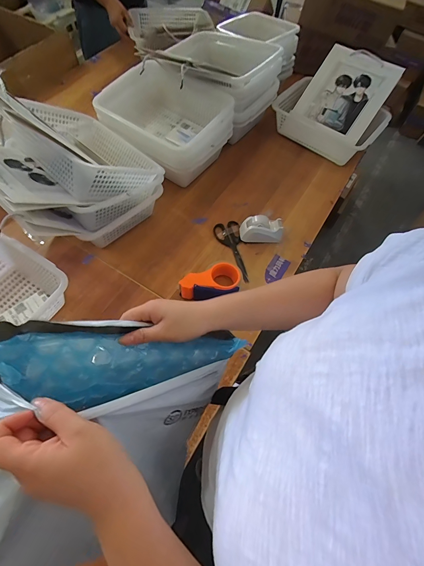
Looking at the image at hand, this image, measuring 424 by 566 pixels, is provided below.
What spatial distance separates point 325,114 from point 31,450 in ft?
3.871

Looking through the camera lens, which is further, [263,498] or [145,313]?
[145,313]

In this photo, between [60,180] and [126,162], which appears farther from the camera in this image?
[126,162]

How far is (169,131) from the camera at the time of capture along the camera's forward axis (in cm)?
90.1

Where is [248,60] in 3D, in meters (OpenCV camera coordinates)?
(0.121, -0.738, 0.975)

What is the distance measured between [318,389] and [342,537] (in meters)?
0.087

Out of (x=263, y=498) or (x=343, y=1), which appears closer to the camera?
(x=263, y=498)

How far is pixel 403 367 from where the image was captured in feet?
0.648

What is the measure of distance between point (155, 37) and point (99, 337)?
119.3 cm

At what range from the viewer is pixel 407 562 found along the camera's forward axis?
14.5cm

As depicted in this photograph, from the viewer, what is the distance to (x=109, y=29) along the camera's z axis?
1257 mm

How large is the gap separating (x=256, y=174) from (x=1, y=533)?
99.3 cm

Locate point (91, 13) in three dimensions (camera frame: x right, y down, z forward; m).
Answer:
(-0.505, -1.130, 1.234)

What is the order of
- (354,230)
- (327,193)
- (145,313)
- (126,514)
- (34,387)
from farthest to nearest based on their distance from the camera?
(354,230)
(327,193)
(145,313)
(34,387)
(126,514)

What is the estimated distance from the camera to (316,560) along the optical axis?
172mm

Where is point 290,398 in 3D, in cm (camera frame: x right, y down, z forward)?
(6.4, 9.4, 24.1)

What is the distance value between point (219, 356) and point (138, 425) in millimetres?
145

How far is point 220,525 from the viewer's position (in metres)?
0.227

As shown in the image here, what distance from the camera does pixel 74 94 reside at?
119.7 cm

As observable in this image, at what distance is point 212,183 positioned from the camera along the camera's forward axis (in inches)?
36.70

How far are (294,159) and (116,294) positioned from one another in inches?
30.02

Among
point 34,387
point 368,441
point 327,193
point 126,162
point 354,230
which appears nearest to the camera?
point 368,441

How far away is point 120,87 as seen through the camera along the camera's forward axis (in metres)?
0.954
